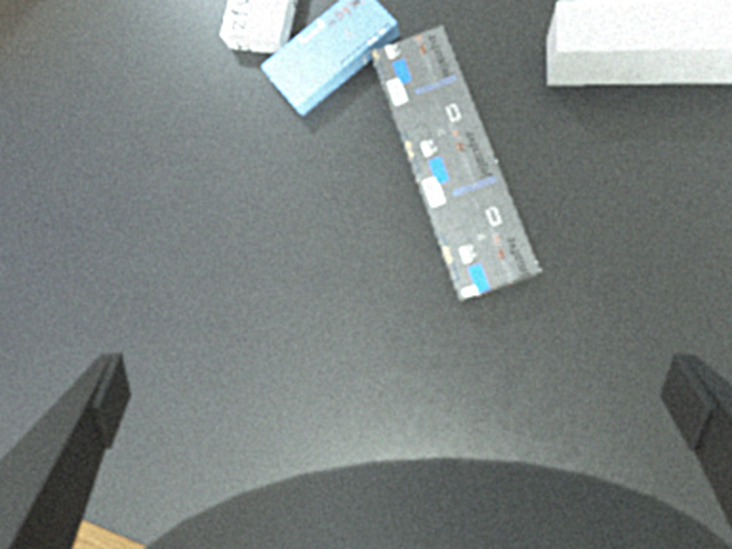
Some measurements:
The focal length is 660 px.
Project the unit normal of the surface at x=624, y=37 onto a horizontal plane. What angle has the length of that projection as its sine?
Approx. 1°.
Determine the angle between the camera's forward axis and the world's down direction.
Approx. 11°.
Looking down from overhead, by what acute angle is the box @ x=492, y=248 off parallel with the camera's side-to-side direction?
Approx. 72°.
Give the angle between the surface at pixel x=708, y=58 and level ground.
Approx. 90°.
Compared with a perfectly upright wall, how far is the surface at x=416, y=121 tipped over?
Approx. 90°.
